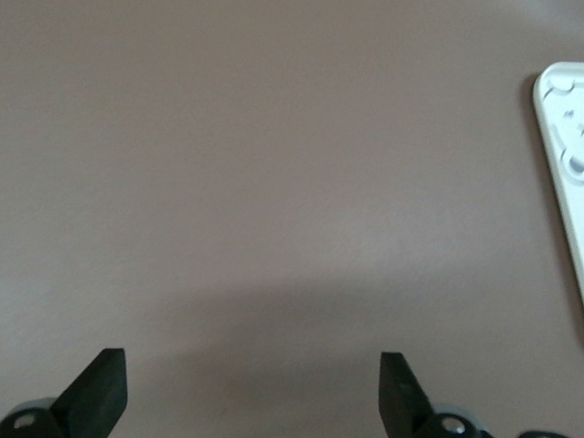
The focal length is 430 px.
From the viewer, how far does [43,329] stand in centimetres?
25.2

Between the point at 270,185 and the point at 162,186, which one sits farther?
the point at 270,185

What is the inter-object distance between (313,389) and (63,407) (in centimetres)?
20.0

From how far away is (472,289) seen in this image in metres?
0.337

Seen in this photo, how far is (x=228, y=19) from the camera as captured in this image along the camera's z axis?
328 millimetres

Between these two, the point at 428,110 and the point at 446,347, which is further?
the point at 428,110

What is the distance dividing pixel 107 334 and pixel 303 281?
130mm

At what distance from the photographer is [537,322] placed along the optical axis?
0.347 metres

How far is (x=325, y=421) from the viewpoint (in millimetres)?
286

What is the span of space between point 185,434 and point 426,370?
0.562ft

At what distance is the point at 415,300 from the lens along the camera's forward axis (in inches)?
12.67

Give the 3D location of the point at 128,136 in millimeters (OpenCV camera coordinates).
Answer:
(-111, -56, 289)

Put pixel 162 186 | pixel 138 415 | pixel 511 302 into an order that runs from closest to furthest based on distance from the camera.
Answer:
pixel 138 415, pixel 162 186, pixel 511 302

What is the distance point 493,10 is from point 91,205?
15.42 inches

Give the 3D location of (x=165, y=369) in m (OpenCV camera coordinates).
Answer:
(-0.079, 0.094, 0.266)

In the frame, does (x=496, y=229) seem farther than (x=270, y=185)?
Yes

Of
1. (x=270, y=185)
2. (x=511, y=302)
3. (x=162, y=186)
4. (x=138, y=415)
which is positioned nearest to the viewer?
(x=138, y=415)

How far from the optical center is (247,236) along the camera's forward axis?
297 millimetres

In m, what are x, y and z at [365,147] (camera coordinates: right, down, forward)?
(0.057, -0.056, 0.337)

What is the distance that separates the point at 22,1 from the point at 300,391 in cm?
32.6

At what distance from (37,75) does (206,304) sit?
19.0 centimetres

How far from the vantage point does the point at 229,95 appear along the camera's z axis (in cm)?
31.5

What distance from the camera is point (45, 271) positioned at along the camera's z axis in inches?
10.19
